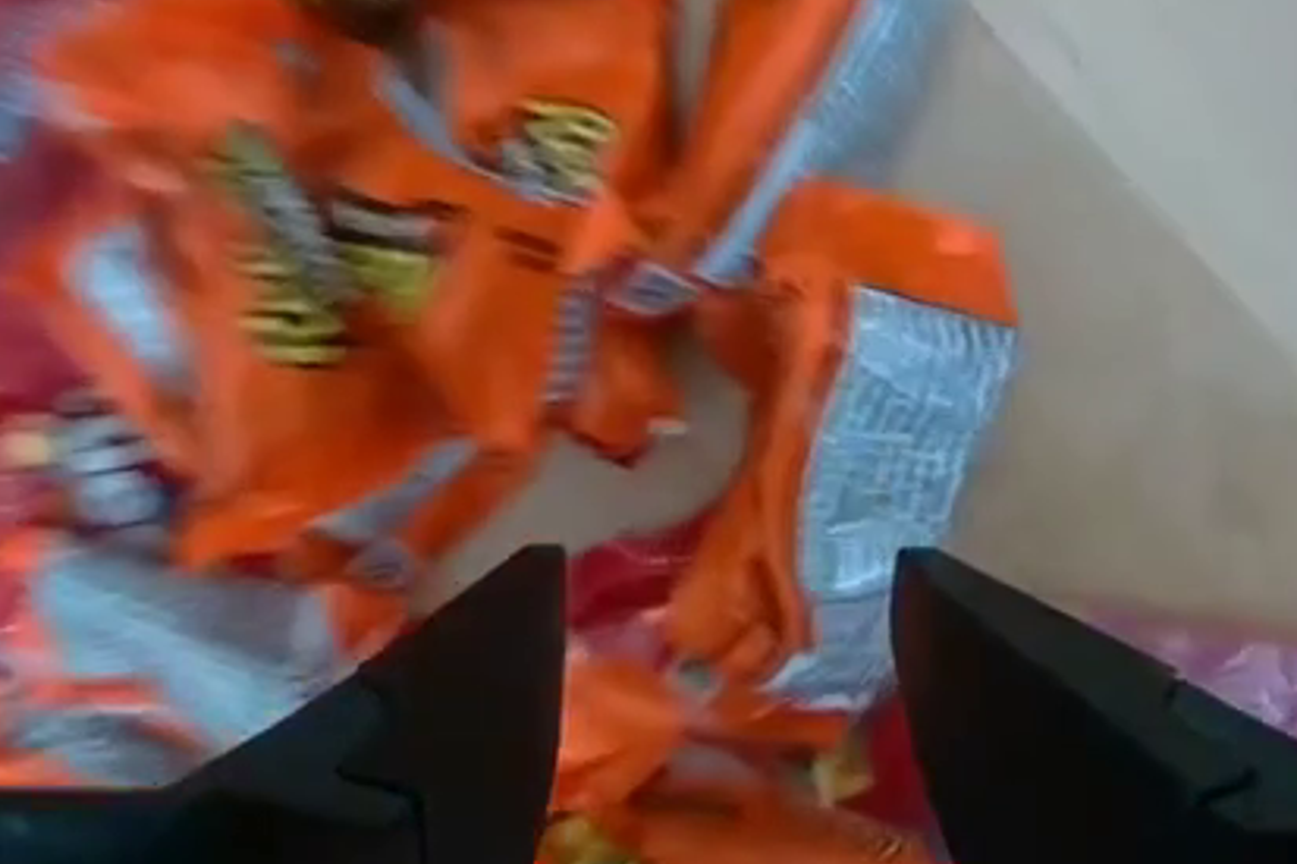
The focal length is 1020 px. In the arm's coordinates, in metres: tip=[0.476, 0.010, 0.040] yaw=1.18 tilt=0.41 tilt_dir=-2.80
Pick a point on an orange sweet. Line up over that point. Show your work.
Orange sweet: pixel (840, 475)
Spot straight below the gripper: (768, 544)
Gap right in the picture ≈ 0.008 m
Gap up in the picture ≈ 0.009 m
Picture right, in the arm's axes = (cos(yaw), sin(yaw)) = (cos(1.18), sin(1.18)) = (0.381, 0.925)
Picture up, in the arm's axes = (-sin(yaw), cos(yaw)) = (-0.925, 0.381)
Move = gap right × picture right + gap up × picture up = 0.008 × (0.381, 0.925) + 0.009 × (-0.925, 0.381) = (-0.005, 0.011) m
New position = tip + move = (0.476, 0.010) + (-0.005, 0.011) = (0.471, 0.021) m
Length of the move = √((-0.005)² + 0.011²) = 0.012 m
Lined up before moving (within 0.02 m)? 0.012 < 0.02, so yes
